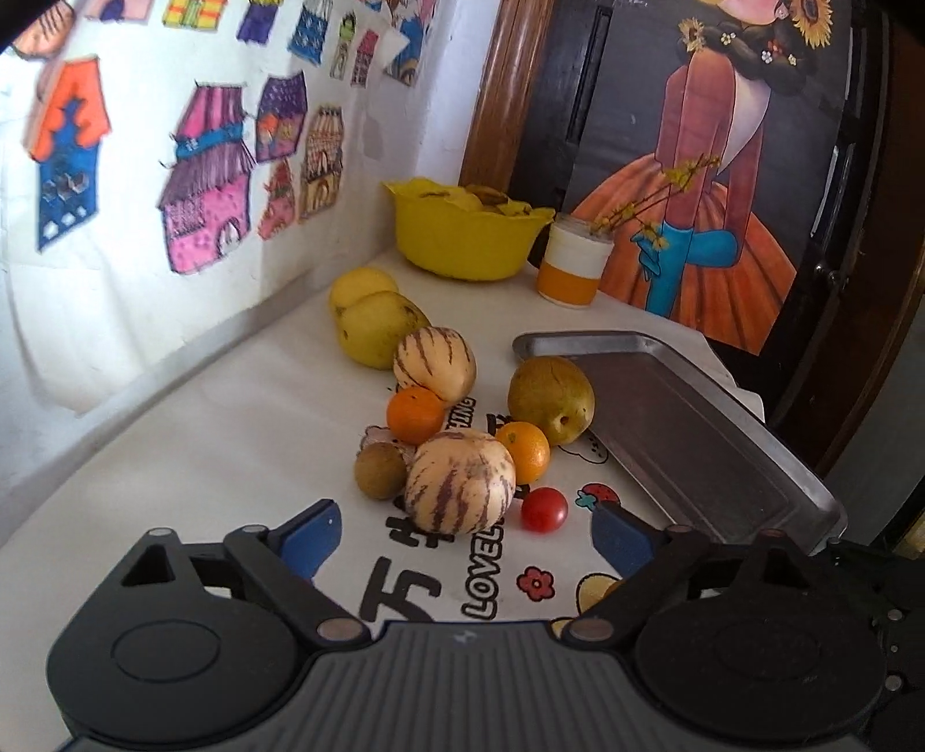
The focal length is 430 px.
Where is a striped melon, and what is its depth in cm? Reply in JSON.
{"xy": [461, 486], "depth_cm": 17.0}
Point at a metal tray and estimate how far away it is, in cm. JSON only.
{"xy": [698, 453], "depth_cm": 29.1}
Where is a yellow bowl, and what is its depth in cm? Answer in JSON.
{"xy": [448, 239], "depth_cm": 43.0}
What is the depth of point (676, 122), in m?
0.618
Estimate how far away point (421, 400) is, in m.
0.229
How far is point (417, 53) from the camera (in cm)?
38.0
